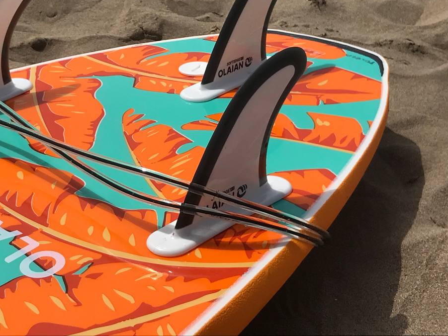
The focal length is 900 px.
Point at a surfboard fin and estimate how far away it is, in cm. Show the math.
Location: (236, 156)
Edges: (175, 255), (298, 49)
Span in pixels = sqrt((298 - 175)^2 + (255 - 49)^2) = 240 px
Physical span ≈ 16.6 cm
Depth = focal length * physical span / span in pixels = 900 * 16.6 / 240 = 62.3 cm
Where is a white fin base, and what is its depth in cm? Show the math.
Location: (212, 224)
Edges: (152, 251), (289, 183)
Span in pixels = sqrt((289 - 152)^2 + (251 - 183)^2) = 153 px
Physical span ≈ 10.6 cm
Depth = focal length * physical span / span in pixels = 900 * 10.6 / 153 = 62.4 cm
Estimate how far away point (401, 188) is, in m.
0.820
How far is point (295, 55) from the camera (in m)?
0.623
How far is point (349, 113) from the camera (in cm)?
78.1
